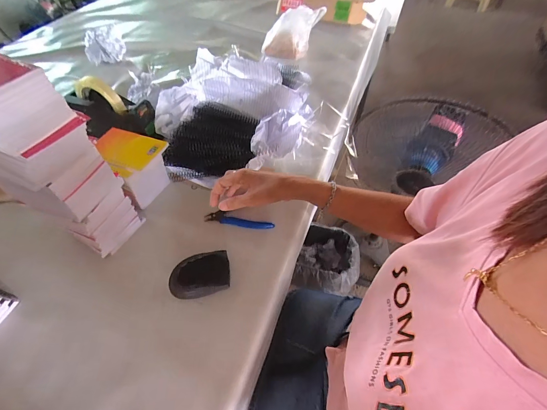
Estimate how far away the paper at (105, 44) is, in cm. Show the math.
Endpoints: (84, 44), (125, 44)
Physical size ~ 13.0 cm
Size in the image = 125 - 84 = 41 px
Focal length ~ 280 px
Depth = focal length * physical size / size in the image = 280 * 13.0 / 41 = 88.8 cm
